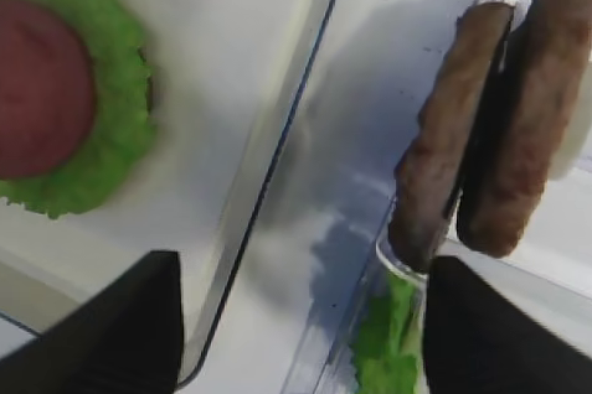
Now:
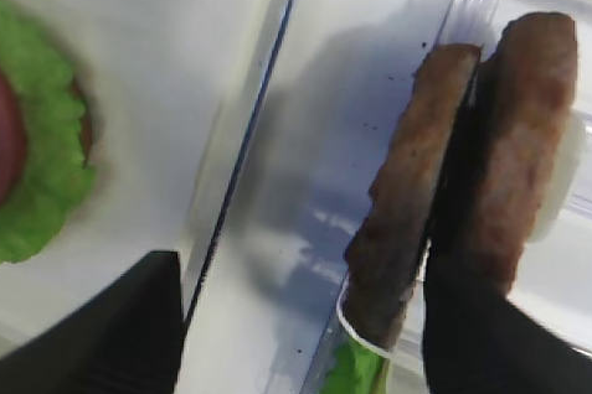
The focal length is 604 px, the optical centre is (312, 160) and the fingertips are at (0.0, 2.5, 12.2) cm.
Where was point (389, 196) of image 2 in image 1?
[436, 118]
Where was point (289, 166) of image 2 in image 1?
[328, 140]
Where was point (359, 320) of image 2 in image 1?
[403, 241]
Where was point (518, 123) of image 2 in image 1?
[548, 55]
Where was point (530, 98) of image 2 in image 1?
[559, 34]
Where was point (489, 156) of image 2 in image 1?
[523, 86]
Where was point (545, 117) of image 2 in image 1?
[572, 50]
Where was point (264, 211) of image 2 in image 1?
[302, 186]
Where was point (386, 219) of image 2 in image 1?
[432, 138]
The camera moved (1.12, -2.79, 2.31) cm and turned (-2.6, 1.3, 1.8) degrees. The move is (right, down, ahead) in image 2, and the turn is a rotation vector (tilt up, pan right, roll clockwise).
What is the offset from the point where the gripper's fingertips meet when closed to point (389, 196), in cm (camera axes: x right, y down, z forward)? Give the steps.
Same point in image 1: (436, 118)
Lens distortion: small
With the camera's turn undone = (436, 118) rotated by (2.6, -1.3, -1.8) degrees = (420, 87)
Disparity in y = 87 − 196 = -109 px
Pixels from centre = 87 − 160 = -73 px
Depth = (focal length × move down − pixels from centre × move ahead) ÷ disparity = (604 × (-2.79) − (-73) × 2.31) ÷ (-109) = (-1685.16 − (-168.63)) ÷ (-109) = -1516.53 ÷ (-109) = 13.9 cm
Right of the camera = (x − centre x) × depth ÷ focal length = (389 − 312) × 13.9 ÷ 604 = 1.8 cm
Down from the camera = (y − centre y) × depth ÷ focal length = (196 − 160) × 13.9 ÷ 604 = 0.8 cm
Offset = (right, down, depth) − fingertips = (1.8, 0.8, 13.9) − (0.0, 2.5, 12.2) = (1.8, -1.7, 1.7) cm
Would the fingertips close on that exact spot? no
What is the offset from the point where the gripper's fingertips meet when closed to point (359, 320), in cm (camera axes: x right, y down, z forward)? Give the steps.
Same point in image 1: (403, 241)
Lens distortion: small
With the camera's turn undone = (403, 241) rotated by (2.6, -1.3, -1.8) degrees = (391, 210)
Disparity in y = 210 − 320 = -110 px
Pixels from centre = 210 − 160 = 50 px
Depth = (focal length × move down − pixels from centre × move ahead) ÷ disparity = (604 × (-2.79) − 50 × 2.31) ÷ (-110) = (-1685.16 − 115.5) ÷ (-110) = -1800.66 ÷ (-110) = 16.4 cm
Right of the camera = (x − centre x) × depth ÷ focal length = (359 − 312) × 16.4 ÷ 604 = 1.3 cm
Down from the camera = (y − centre y) × depth ÷ focal length = (320 − 160) × 16.4 ÷ 604 = 4.3 cm
Offset = (right, down, depth) − fingertips = (1.3, 4.3, 16.4) − (0.0, 2.5, 12.2) = (1.3, 1.8, 4.2) cm
Would the fingertips close on that exact spot? no
